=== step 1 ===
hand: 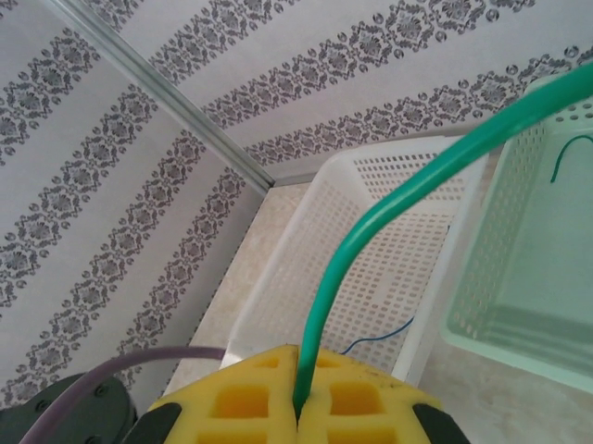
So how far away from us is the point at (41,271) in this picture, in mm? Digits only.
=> 631
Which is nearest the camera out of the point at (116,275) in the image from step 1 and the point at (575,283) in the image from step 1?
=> point at (575,283) in the image from step 1
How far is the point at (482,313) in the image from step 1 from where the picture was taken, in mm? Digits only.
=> 383
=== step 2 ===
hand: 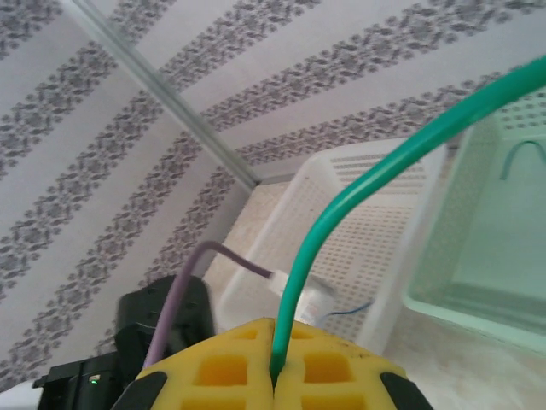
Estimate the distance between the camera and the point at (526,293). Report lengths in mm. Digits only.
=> 361
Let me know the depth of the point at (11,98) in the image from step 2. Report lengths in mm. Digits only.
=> 624
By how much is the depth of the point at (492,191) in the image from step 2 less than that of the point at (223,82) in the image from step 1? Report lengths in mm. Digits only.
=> 231
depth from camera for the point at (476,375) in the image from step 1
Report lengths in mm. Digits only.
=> 375
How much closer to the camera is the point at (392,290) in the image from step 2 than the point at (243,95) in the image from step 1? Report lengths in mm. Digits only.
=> 346
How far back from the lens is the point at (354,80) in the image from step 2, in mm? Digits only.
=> 569
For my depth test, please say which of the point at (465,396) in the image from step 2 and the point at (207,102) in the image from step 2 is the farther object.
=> point at (207,102) in the image from step 2
